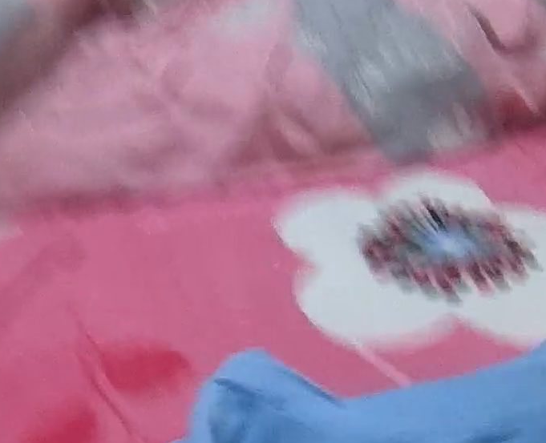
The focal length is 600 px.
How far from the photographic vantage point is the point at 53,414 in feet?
0.904

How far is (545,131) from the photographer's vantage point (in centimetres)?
66.3

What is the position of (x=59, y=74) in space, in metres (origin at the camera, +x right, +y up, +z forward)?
(-0.213, 0.160, 0.581)

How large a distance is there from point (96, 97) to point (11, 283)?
8.85 inches

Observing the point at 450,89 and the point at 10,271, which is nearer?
the point at 10,271

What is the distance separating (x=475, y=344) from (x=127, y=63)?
0.434m

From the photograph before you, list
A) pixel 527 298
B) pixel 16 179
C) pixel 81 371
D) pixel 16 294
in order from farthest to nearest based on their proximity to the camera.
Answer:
pixel 16 179, pixel 16 294, pixel 527 298, pixel 81 371

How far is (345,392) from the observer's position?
0.284 meters

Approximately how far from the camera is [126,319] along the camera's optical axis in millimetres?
354

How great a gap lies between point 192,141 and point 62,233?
5.50 inches

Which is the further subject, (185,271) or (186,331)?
(185,271)

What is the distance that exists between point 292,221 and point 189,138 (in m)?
0.132

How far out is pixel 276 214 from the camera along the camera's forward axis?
1.553 ft

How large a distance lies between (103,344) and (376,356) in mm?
155

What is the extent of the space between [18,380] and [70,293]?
90 millimetres

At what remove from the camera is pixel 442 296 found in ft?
1.172

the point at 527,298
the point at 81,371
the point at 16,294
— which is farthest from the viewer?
the point at 16,294

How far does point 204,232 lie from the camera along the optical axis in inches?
17.77

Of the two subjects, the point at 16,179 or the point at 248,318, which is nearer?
the point at 248,318

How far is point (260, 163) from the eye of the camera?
53.4cm

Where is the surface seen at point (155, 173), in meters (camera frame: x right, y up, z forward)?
(-0.102, 0.044, 0.521)

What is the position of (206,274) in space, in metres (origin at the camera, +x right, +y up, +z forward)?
(-0.044, -0.035, 0.398)

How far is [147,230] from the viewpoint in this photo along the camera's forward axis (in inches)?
18.15
